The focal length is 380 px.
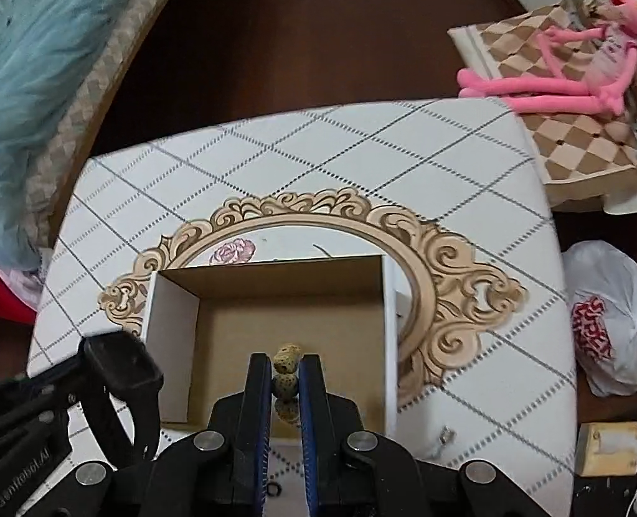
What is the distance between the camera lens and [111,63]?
0.659m

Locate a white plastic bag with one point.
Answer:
[616,324]

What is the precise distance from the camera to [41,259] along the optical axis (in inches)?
19.47

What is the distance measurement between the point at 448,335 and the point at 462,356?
20 mm

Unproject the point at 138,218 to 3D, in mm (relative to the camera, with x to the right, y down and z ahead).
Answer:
(-204, -47, 402)

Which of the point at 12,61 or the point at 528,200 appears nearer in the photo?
the point at 528,200

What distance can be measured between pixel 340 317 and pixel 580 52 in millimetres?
797

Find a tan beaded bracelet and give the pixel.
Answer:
(287, 366)

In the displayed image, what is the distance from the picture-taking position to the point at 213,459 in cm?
7.0

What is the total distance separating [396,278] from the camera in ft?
1.014

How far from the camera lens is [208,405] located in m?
0.298

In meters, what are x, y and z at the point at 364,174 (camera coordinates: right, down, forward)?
(0.044, -0.079, 0.355)

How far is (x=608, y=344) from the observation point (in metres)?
0.456

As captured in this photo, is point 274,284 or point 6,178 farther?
point 6,178

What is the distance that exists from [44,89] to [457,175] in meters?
0.662

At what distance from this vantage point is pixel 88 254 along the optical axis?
0.401 meters

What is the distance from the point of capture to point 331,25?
1182 mm

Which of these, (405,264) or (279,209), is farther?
(279,209)

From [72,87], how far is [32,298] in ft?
1.318
